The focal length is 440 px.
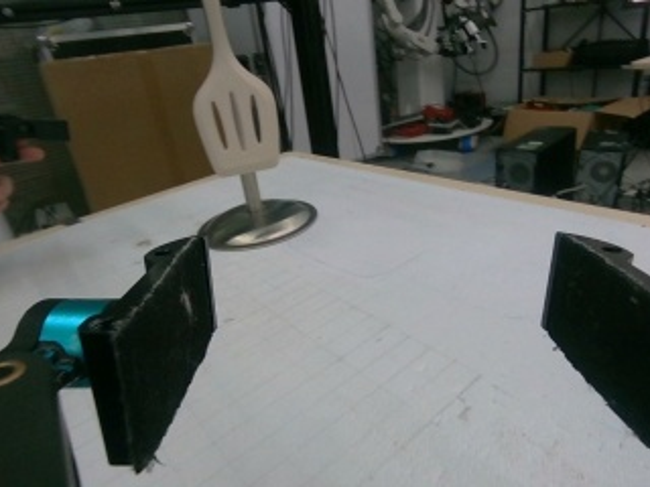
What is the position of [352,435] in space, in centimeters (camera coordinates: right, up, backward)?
(1.5, -10.5, -24.1)

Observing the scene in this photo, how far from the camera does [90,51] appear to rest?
190.7cm

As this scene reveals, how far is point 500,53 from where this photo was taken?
326.7 cm

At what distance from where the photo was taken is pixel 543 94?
10.634ft

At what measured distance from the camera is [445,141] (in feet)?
10.127

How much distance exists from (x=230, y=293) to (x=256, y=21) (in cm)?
210.7

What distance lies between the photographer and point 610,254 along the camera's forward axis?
82 mm

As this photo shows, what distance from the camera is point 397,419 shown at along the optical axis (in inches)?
9.73

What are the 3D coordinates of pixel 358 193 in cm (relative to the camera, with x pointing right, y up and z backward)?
(4.5, 6.7, -59.2)

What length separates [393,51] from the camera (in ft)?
9.857

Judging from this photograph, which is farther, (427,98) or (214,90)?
(427,98)

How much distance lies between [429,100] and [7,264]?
3152 mm

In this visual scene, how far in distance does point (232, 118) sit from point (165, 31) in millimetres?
1915

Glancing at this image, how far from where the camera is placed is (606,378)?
0.258 feet

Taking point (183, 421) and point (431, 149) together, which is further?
point (431, 149)

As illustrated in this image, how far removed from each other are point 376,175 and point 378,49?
8.935ft

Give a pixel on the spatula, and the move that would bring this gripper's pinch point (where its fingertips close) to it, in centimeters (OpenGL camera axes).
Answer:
(236,116), offset (-10.8, 14.7, -37.7)

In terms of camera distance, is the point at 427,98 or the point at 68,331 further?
the point at 427,98
